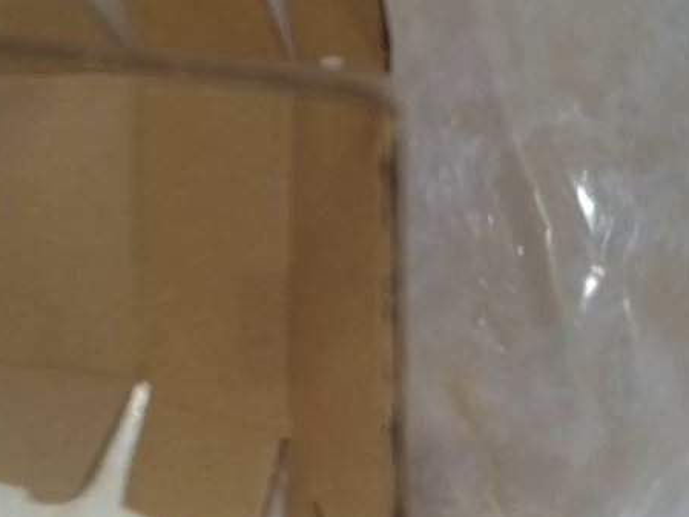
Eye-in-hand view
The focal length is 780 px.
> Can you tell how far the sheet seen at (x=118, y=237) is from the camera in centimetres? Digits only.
25.2
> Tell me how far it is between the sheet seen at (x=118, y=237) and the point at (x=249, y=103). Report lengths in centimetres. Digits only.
6.1
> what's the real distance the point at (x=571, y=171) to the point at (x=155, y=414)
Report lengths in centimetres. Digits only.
15.5
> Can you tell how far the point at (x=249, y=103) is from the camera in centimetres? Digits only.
24.8
